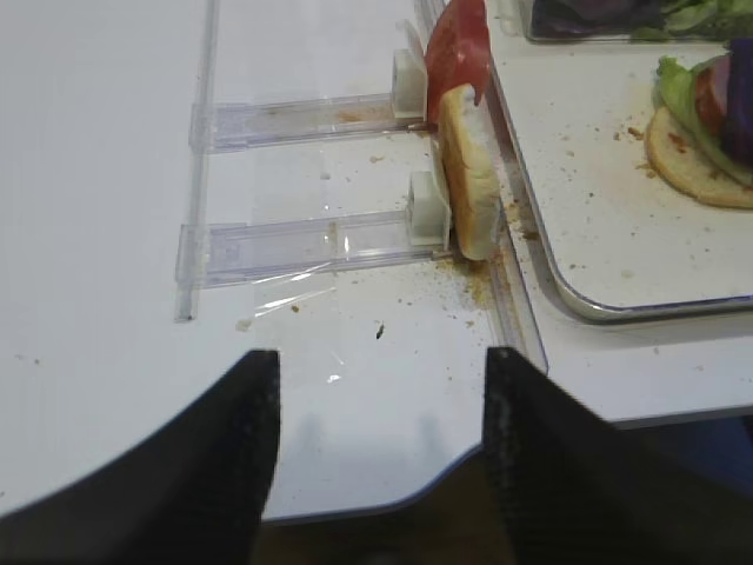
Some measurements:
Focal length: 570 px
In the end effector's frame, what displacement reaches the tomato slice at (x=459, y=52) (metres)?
Estimate: 0.049 m right, 0.058 m up and 0.253 m forward.
